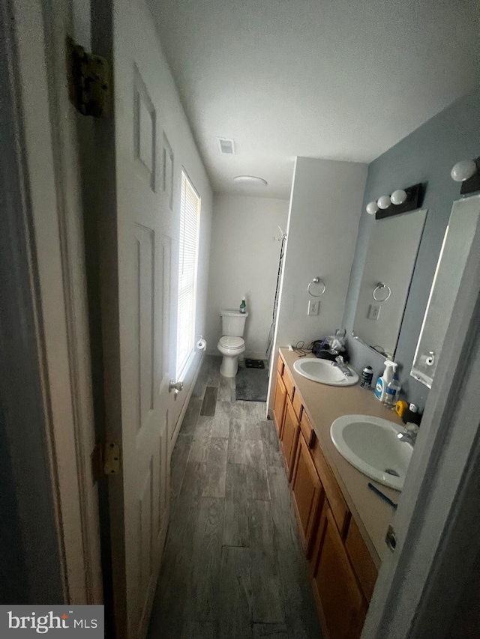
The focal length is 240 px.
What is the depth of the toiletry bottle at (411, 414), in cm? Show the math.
Edge pixels: (410, 403), (406, 424)
Actual size ≈ 11.1 cm
Size in the image = √((410 − 406)² + (424 − 403)²) = 21 px
Distance from the camera = focal length × actual size ÷ size in the image = 240 × 11.1 ÷ 21 = 126.9 cm
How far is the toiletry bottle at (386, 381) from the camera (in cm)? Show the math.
Edge pixels: (393, 361), (377, 399)
Actual size ≈ 24.3 cm
Size in the image = √((393 − 377)² + (399 − 361)²) = 41 px
Distance from the camera = focal length × actual size ÷ size in the image = 240 × 24.3 ÷ 41 = 142.2 cm
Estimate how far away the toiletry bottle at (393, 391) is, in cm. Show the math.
Edge pixels: (396, 378), (388, 407)
Actual size ≈ 17.2 cm
Size in the image = √((396 − 388)² + (407 − 378)²) = 30 px
Distance from the camera = focal length × actual size ÷ size in the image = 240 × 17.2 ÷ 30 = 137.6 cm
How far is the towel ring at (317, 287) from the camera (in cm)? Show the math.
Edge pixels: (316, 276), (316, 298)
Actual size ≈ 18.8 cm
Size in the image = 298 − 276 = 22 px
Distance from the camera = focal length × actual size ÷ size in the image = 240 × 18.8 ÷ 22 = 205.1 cm
